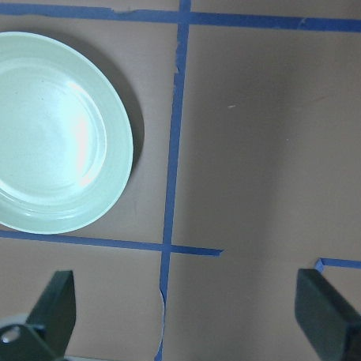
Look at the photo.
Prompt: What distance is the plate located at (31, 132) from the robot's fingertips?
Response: Approx. 267 mm.

